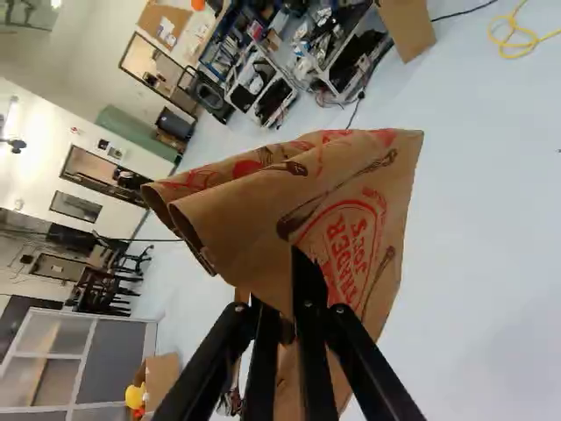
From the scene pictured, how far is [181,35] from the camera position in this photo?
5267 mm

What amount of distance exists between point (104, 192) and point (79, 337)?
5144 millimetres

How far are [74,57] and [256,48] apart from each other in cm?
548.8

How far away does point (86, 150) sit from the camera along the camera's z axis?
200.23 inches

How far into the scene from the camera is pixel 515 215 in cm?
72.0

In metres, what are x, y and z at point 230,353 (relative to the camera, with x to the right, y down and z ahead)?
(-0.031, 0.072, 0.112)

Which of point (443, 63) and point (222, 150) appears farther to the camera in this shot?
point (222, 150)

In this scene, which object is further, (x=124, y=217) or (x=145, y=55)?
(x=124, y=217)

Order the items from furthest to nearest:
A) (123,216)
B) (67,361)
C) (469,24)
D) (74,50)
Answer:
(123,216) > (74,50) > (67,361) > (469,24)

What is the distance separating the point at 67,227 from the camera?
584.7 cm

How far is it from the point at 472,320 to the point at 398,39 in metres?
1.574

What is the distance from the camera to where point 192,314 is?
2145 millimetres

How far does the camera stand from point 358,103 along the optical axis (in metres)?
1.560

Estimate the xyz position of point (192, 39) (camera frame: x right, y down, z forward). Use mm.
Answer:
(-2562, -4772, 5516)

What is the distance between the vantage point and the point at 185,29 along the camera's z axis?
5.301m

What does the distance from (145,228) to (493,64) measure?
23.368ft

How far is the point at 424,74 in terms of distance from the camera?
1.225 m
